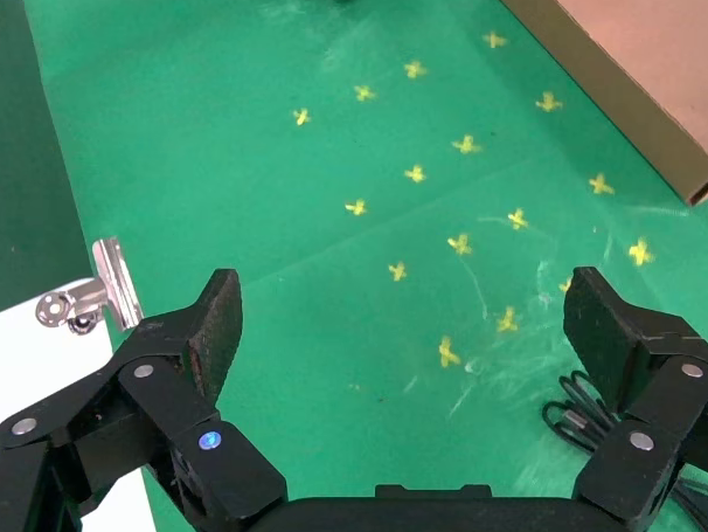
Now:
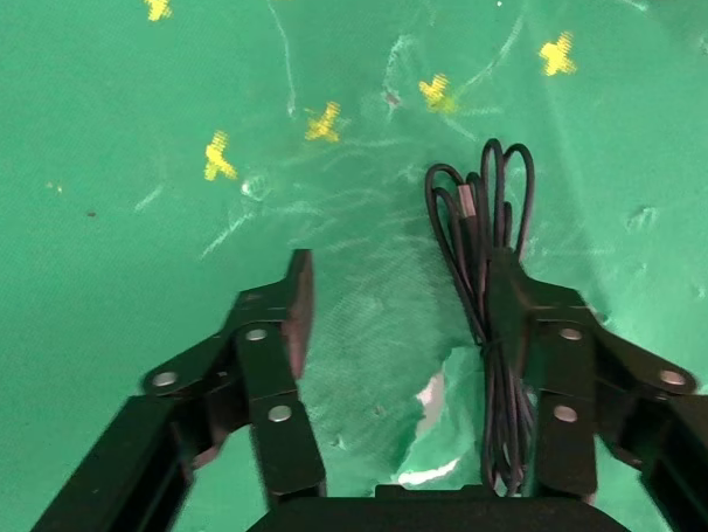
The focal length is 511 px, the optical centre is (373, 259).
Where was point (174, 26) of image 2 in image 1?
[409, 281]
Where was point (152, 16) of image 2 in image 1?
[396, 278]
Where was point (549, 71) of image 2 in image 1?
[638, 262]
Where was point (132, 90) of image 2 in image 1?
[391, 321]
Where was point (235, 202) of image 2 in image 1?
[463, 378]
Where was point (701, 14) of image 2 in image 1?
out of view
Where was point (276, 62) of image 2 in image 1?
[470, 290]
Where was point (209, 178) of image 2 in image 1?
[444, 365]
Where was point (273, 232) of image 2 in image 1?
[491, 393]
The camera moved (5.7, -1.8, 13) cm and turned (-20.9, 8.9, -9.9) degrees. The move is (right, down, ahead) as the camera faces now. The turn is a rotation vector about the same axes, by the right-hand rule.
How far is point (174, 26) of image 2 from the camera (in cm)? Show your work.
Same point in image 1: (409, 281)
Lens distortion: small
Corrected for the turn = (409, 281) rotated by (20.9, -8.9, 9.9) degrees = (341, 88)
Shift in x = 341 - 174 = 167 px
Pixels from centre = 341 - 373 = -32 px
Depth = (focal length * move right - pixels from centre * move ahead) / shift = (511 * 5.7 - (-32) * 13) / 167 = (2912.7 - (-416)) / 167 = 3328.7 / 167 = 19.9 cm
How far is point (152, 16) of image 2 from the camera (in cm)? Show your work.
Same point in image 1: (396, 278)
Lens distortion: small
Corrected for the turn = (396, 278) rotated by (20.9, -8.9, 9.9) degrees = (328, 82)
Shift in x = 328 - 152 = 176 px
Pixels from centre = 328 - 373 = -45 px
Depth = (focal length * move right - pixels from centre * move ahead) / shift = (511 * 5.7 - (-45) * 13) / 176 = (2912.7 - (-585)) / 176 = 3497.7 / 176 = 19.9 cm
